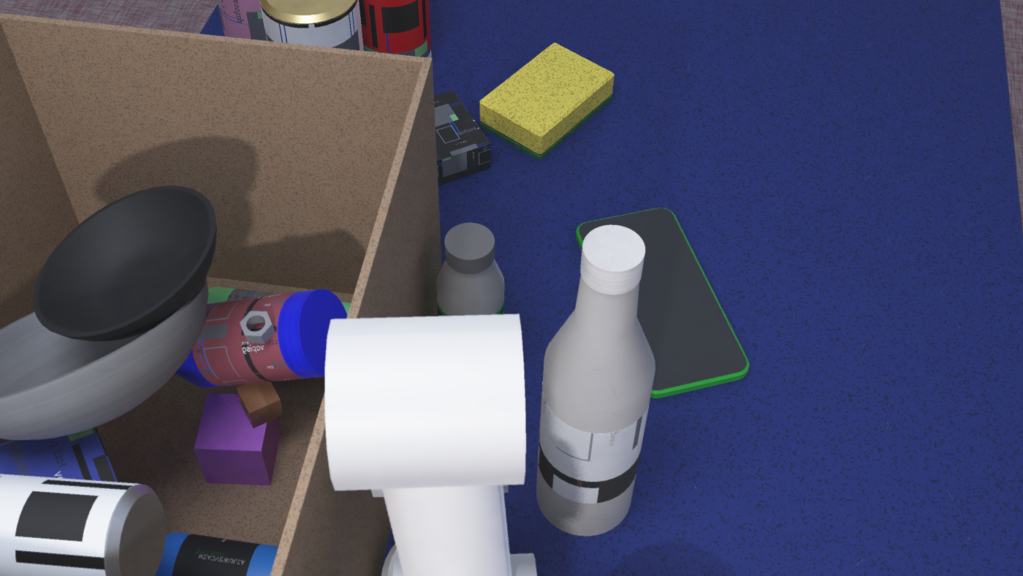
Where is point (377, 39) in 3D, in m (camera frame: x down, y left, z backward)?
(-0.201, 0.109, -0.952)

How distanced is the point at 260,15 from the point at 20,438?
0.465 metres

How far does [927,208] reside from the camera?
90.2 centimetres

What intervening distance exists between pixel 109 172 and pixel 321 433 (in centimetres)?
35.3

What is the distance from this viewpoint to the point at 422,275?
0.726 meters

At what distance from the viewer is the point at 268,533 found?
0.714 m

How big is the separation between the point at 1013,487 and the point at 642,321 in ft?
0.851

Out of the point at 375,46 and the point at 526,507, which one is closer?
the point at 526,507

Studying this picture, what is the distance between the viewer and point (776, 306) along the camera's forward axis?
0.838 meters

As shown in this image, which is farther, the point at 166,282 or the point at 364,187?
the point at 364,187

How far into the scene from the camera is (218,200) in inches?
30.67

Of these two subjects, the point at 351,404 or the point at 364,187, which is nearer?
the point at 351,404

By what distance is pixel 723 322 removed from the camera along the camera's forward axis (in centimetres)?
81.7

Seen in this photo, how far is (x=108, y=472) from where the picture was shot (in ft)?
2.008

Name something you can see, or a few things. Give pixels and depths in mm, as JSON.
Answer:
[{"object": "cube", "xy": [259, 403], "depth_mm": 702}, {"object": "bottle", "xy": [596, 392], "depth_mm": 608}]

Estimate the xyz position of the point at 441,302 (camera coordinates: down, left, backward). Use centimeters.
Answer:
(0.9, 4.3, -72.9)

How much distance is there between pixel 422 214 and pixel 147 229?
0.157 m

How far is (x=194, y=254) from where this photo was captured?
641mm
